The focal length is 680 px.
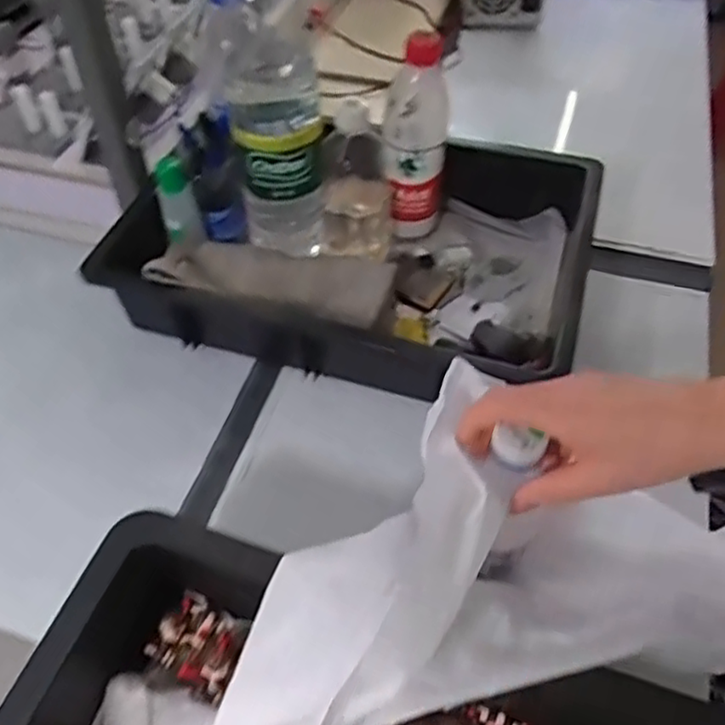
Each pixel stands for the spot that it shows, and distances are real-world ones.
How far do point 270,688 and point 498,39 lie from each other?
4.648 feet

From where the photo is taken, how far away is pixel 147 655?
464 mm

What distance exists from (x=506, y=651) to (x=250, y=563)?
0.538ft

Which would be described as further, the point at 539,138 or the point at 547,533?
the point at 539,138

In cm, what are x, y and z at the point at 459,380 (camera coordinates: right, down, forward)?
(6.6, 1.3, 46.8)

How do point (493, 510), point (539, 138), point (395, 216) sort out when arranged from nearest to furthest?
point (493, 510) → point (395, 216) → point (539, 138)

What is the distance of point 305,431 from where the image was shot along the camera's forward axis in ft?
2.143

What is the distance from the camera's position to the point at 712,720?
36.6 centimetres

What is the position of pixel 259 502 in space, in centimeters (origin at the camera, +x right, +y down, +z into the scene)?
(-9.3, 12.6, 61.1)

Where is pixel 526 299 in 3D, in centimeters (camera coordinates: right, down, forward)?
(17.1, -6.6, 70.9)

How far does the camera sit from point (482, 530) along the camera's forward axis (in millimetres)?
376

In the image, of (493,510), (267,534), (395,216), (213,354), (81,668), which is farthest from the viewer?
(395,216)

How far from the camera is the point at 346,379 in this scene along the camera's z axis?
2.126 feet

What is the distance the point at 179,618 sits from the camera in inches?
18.84

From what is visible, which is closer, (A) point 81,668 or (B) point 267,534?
(A) point 81,668

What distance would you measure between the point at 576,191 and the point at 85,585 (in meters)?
0.596

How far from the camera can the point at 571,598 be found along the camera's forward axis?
436 millimetres

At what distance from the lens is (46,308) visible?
74.3cm

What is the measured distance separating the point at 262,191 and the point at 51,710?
48.2cm

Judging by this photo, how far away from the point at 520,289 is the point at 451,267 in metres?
0.078

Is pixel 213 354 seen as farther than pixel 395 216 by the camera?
No

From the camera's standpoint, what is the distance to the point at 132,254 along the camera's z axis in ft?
2.191

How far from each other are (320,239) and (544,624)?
1.595ft
